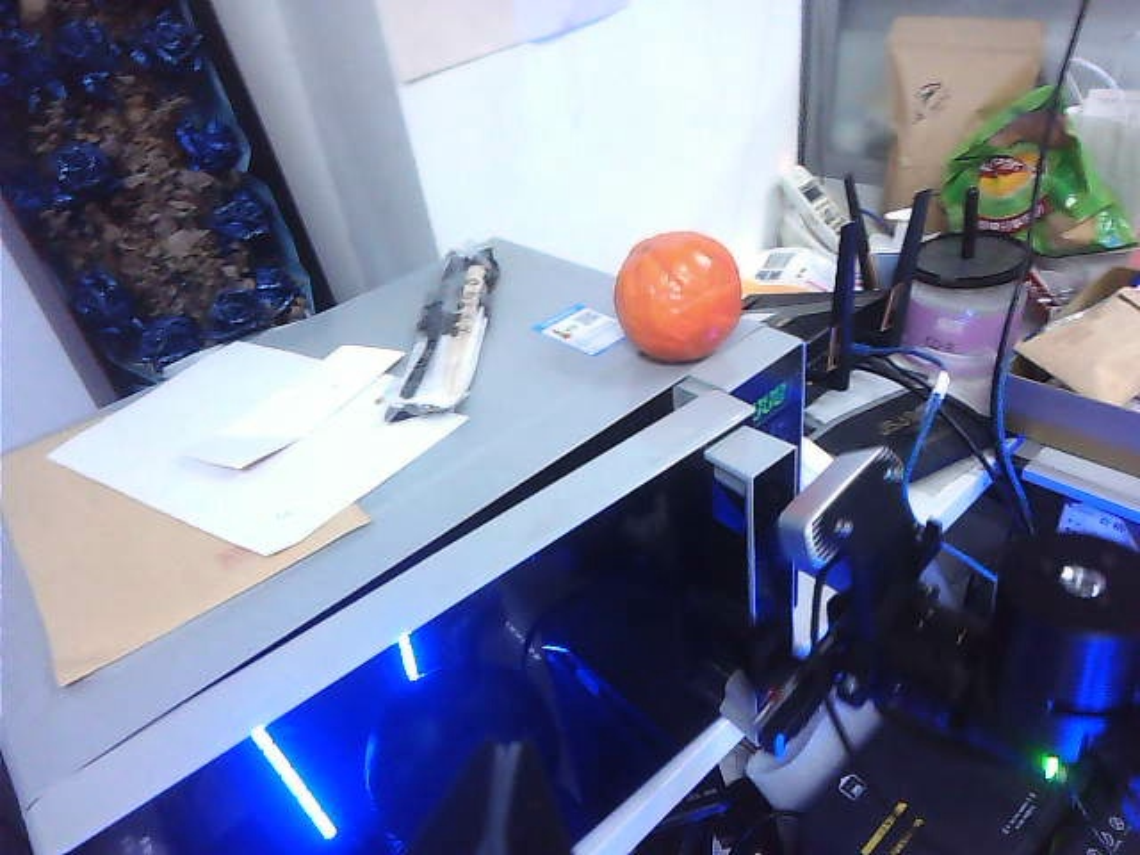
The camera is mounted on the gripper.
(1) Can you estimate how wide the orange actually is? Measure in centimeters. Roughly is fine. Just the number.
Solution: 8
